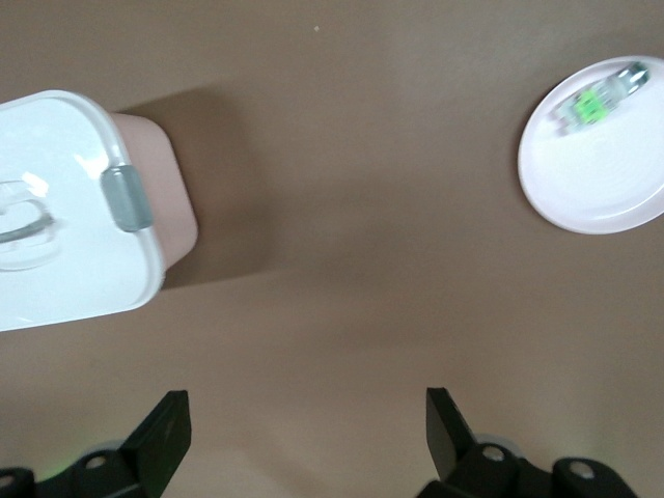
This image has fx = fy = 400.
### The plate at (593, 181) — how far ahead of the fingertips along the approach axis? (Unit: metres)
0.302

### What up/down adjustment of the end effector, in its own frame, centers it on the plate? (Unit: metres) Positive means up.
0.105

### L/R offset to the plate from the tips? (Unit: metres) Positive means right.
0.311

